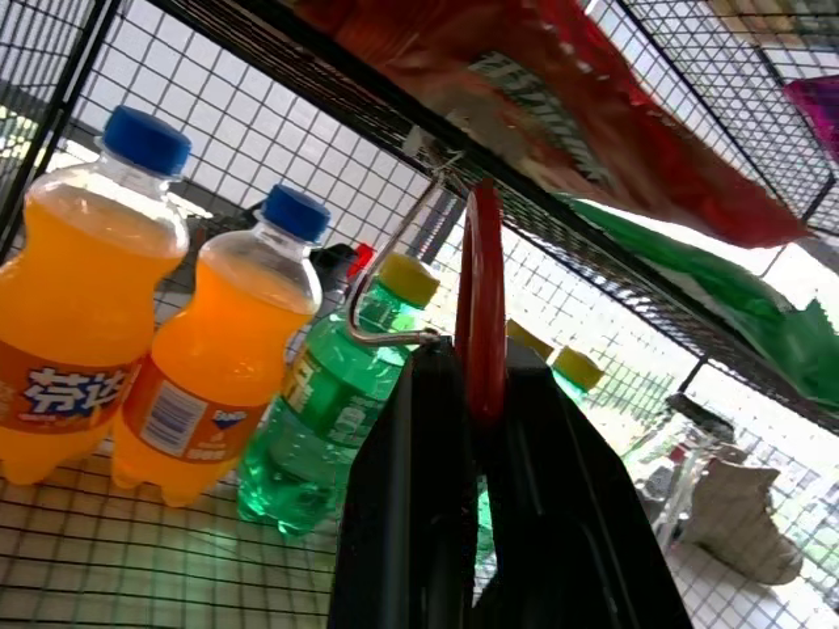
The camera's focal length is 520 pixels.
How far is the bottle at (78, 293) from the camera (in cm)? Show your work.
Real span ≈ 16.4 cm
Endpoints: (8, 477), (148, 114)
Apparent span = sqrt((148 - 8)^2 + (477 - 114)^2) = 389 px
Depth = focal length * real span / apparent span = 520 * 16.4 / 389 = 21.9 cm
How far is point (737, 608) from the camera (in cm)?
54.8
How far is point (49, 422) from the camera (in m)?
0.211
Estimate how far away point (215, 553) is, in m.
0.244
